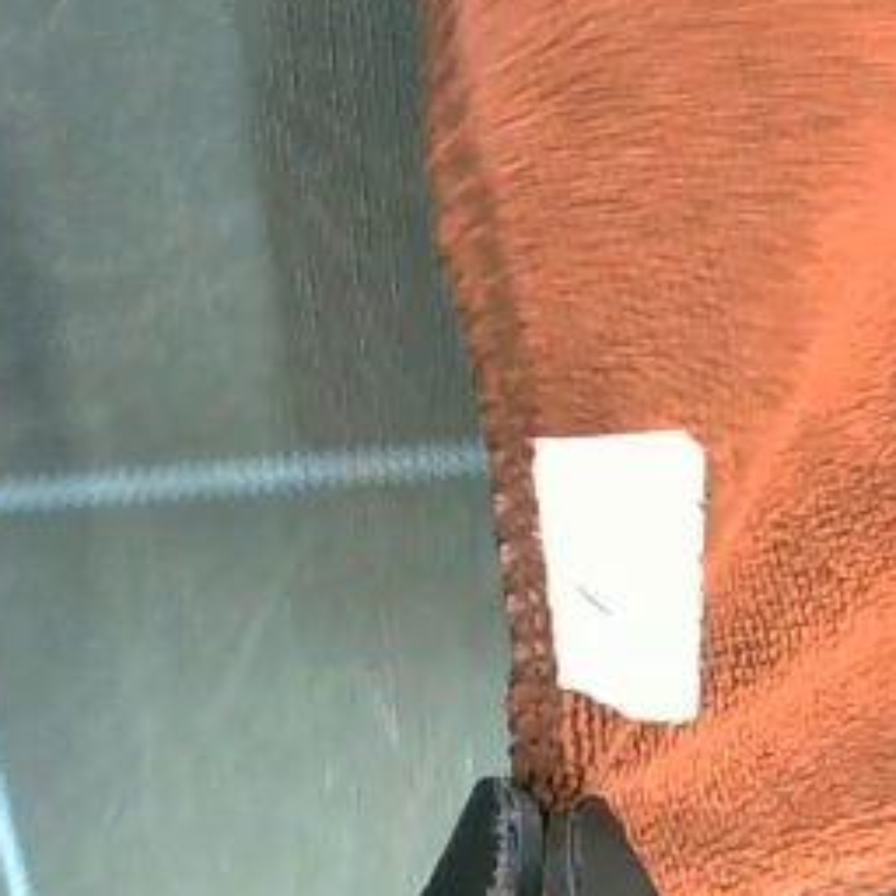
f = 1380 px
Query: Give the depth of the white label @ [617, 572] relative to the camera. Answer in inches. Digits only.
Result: 6.3
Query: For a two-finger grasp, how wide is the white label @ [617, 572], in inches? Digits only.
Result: 0.8
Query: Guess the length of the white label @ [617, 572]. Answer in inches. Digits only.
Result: 1.3
